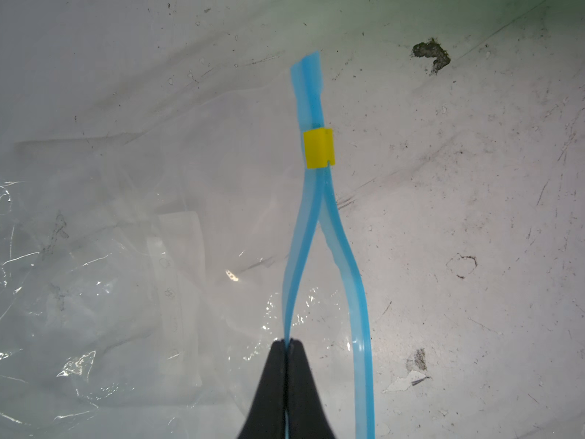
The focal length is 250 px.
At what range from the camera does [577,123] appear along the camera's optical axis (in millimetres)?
205

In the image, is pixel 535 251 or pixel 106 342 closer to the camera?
pixel 535 251

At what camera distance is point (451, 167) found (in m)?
0.211

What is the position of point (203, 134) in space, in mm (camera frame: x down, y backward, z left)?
(-71, -218, 80)

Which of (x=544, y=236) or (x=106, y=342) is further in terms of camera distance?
(x=106, y=342)

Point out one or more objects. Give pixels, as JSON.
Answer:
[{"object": "yellow slider", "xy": [318, 148]}]

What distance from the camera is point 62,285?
0.757 ft

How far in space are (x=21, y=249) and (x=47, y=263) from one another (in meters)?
0.029

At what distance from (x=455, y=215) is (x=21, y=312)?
16.13 inches

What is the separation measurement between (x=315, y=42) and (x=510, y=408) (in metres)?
0.339

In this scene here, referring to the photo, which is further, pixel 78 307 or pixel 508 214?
pixel 78 307

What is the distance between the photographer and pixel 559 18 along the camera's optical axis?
0.201 meters

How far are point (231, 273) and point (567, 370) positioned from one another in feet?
0.975

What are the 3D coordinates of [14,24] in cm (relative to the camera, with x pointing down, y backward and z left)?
(-17.0, -22.1, 25.8)

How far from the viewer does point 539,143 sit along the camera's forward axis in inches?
8.14

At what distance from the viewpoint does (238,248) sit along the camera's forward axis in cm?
22.2

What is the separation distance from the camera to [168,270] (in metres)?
0.225

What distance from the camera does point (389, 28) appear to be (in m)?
0.207
